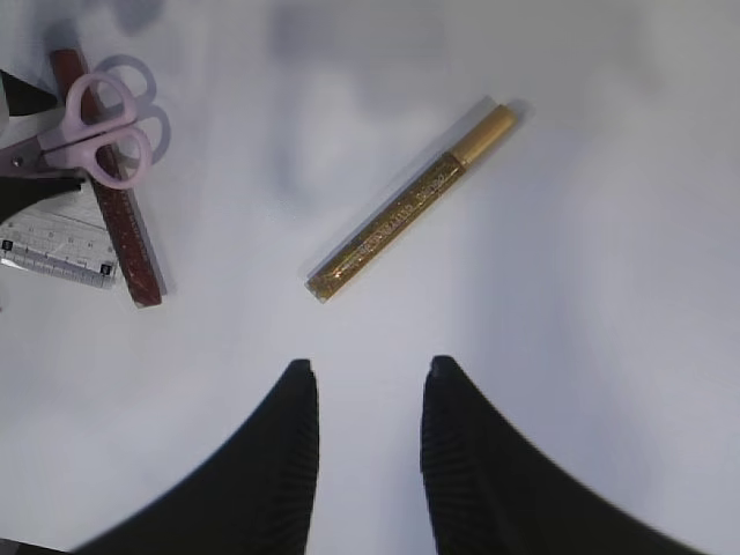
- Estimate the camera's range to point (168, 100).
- 28.1 cm
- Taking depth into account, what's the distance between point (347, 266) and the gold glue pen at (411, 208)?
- 4.3 cm
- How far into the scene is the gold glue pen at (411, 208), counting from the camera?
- 27.5 cm
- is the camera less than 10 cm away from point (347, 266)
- No
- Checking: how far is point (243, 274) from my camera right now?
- 29.8 cm
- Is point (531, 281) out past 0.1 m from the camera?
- Yes
